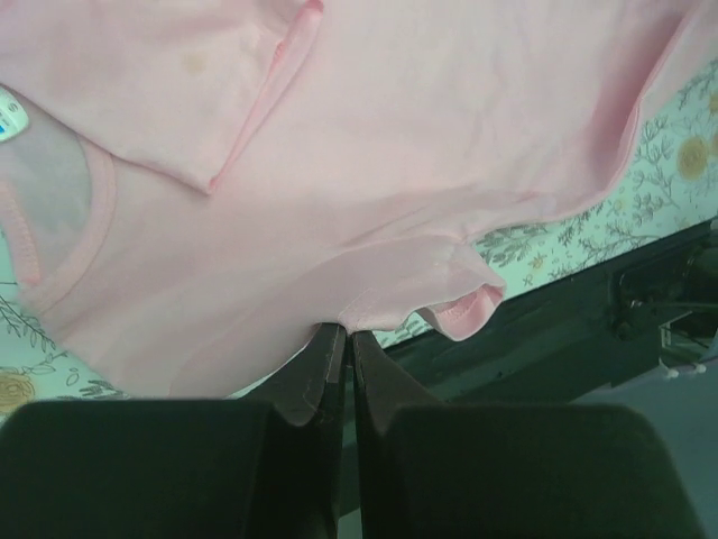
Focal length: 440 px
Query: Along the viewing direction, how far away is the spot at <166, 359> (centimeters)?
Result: 28cm
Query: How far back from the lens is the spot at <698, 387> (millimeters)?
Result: 472mm
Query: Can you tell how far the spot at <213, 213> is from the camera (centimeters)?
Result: 28cm
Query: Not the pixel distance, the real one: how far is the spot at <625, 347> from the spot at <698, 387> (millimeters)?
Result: 134mm
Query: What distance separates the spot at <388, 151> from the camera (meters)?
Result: 0.31m
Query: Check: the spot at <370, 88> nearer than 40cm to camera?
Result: Yes
